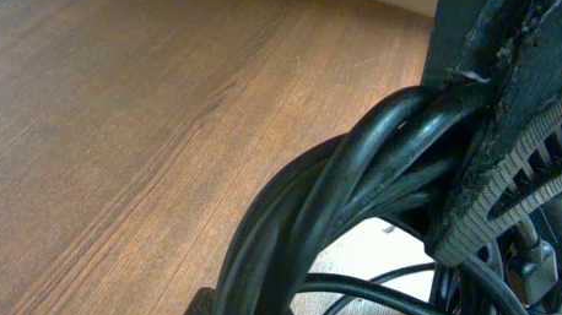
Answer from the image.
Do you think the spot at pixel (x=125, y=239) or the spot at pixel (x=378, y=130) is closer to the camera? Answer: the spot at pixel (x=378, y=130)
Quick one: depth of the spot at pixel (x=134, y=266)? Answer: 0.364 m
The spot at pixel (x=69, y=55) is how far from the camera? Answer: 0.547 m
Range to the spot at pixel (x=135, y=172)? Answer: 0.435 m
For my depth test, please say which of the spot at pixel (x=333, y=305) and the spot at pixel (x=512, y=102) is the farther object. Answer: the spot at pixel (x=333, y=305)
